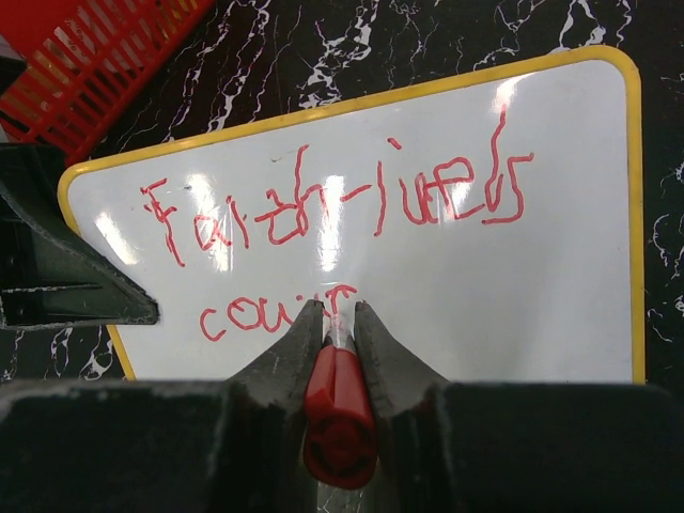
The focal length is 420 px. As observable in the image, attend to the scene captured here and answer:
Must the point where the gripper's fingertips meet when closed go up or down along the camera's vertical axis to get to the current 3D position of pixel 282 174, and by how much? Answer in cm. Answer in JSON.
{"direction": "up", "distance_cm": 6.4}

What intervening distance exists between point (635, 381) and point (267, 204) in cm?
21.8

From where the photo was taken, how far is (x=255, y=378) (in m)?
0.082

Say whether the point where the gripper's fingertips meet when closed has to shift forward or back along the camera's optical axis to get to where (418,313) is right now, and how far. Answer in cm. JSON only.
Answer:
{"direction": "forward", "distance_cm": 7.8}

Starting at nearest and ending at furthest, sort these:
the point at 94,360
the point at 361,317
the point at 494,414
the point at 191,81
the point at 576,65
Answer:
the point at 494,414
the point at 361,317
the point at 576,65
the point at 94,360
the point at 191,81

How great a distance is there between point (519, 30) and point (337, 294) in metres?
0.333

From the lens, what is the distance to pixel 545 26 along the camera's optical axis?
0.387 metres

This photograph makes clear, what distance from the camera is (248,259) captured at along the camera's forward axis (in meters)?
0.233

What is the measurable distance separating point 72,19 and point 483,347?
0.467m

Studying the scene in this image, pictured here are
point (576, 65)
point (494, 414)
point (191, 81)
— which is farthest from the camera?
point (191, 81)

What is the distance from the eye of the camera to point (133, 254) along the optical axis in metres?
0.241

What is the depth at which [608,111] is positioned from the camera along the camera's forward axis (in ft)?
0.617

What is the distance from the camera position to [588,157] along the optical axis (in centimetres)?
19.4

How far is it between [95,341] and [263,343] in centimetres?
22.1

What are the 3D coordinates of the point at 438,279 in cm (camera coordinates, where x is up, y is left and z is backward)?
(-1.0, -4.9, -22.0)

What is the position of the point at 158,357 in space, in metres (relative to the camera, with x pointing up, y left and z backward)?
(-0.061, 0.119, -0.264)

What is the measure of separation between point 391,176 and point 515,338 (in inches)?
4.21

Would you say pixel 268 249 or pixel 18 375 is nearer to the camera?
pixel 268 249

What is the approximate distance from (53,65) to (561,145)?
456 mm

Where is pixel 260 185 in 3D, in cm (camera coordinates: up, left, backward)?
(4.0, 4.5, -21.9)

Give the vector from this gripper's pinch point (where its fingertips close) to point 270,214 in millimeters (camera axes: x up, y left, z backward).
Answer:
(44, 38, -74)

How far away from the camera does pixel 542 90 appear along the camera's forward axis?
0.625 feet

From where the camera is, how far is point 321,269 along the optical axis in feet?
0.754

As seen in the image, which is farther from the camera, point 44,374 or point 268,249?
point 44,374

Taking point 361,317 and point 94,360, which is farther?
point 94,360

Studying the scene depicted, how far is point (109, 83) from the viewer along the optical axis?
457 millimetres

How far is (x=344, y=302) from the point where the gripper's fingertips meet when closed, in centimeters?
8.3
